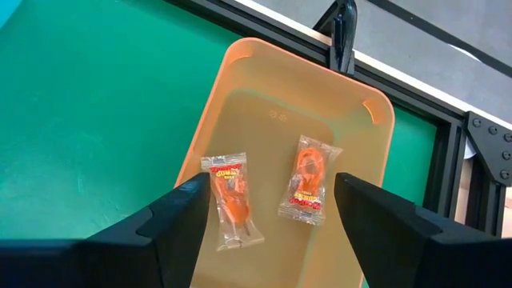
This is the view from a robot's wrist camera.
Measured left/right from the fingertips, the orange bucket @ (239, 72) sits 2 cm to the left.
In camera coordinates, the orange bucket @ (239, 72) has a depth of 21 cm.
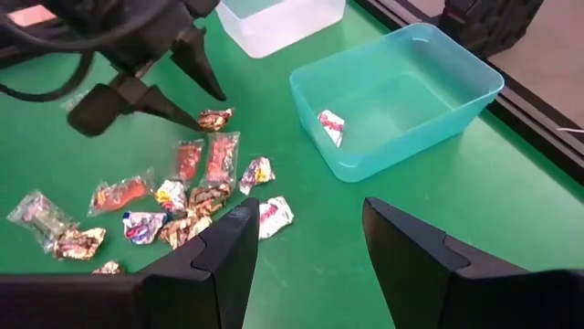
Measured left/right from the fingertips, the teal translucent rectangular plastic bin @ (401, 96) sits 13 cm to the right.
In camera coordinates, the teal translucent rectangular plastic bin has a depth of 37 cm.
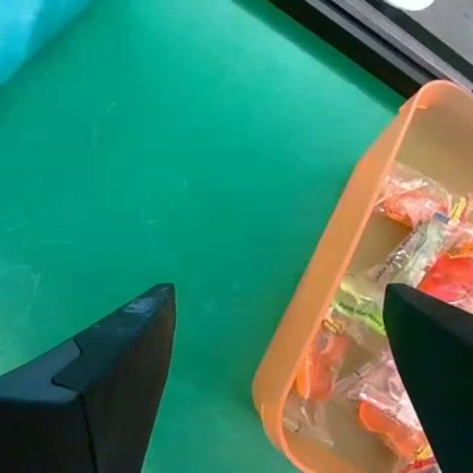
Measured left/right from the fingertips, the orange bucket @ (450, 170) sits 11 cm to the right.
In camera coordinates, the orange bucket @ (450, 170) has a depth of 25 cm.
